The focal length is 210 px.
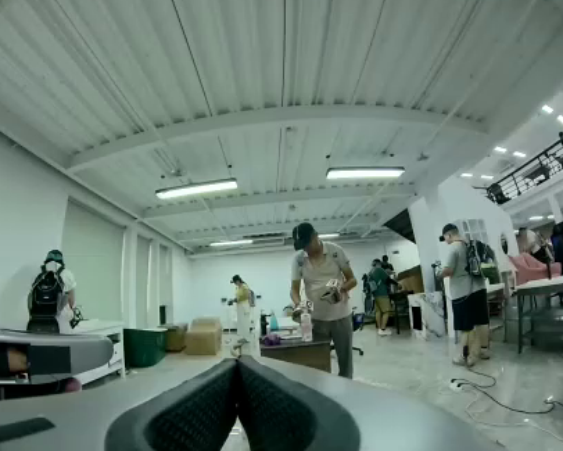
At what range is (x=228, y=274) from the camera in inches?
197.21

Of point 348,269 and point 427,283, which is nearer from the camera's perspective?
point 348,269

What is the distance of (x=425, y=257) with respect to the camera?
4.055 m

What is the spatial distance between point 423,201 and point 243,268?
4.297 meters

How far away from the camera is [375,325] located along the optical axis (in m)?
4.873

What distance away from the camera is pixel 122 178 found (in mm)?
2529

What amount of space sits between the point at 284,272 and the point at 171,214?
2979mm

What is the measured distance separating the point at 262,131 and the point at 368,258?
175.25 inches

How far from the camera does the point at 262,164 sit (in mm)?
2969

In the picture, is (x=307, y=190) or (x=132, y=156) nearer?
(x=132, y=156)

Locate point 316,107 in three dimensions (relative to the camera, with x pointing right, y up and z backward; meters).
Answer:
(0.387, 1.199, -2.058)

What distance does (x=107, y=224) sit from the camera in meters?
2.887

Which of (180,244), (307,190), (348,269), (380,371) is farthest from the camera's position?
(180,244)

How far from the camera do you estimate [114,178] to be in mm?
2473

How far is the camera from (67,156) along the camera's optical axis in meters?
1.747

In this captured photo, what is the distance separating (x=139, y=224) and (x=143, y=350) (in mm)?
2506

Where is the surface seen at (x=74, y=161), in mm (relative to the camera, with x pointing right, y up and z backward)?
(-2456, 883, -1768)

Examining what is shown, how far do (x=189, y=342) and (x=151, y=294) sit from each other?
56.55 inches

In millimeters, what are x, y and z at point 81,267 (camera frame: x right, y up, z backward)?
(-2924, -548, -2175)

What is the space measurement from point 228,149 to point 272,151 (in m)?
0.584

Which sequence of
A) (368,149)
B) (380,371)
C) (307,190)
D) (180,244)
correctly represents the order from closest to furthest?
(380,371) → (368,149) → (307,190) → (180,244)

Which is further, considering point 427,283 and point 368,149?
point 427,283

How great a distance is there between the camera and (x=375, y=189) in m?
3.975
